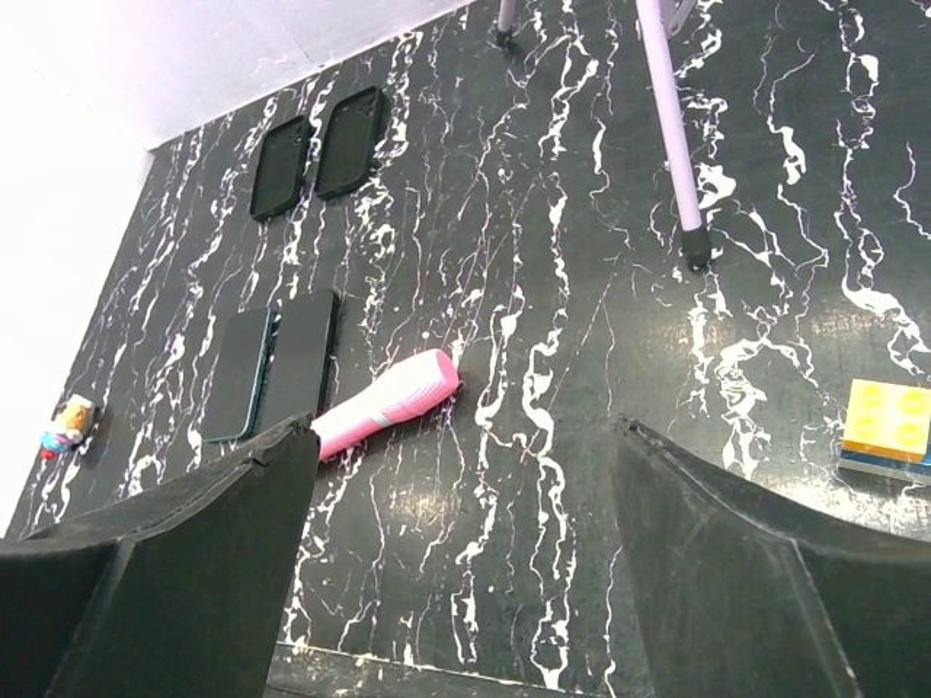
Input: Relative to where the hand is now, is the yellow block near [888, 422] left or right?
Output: right
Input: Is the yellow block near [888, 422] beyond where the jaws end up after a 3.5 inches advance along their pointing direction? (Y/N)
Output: N
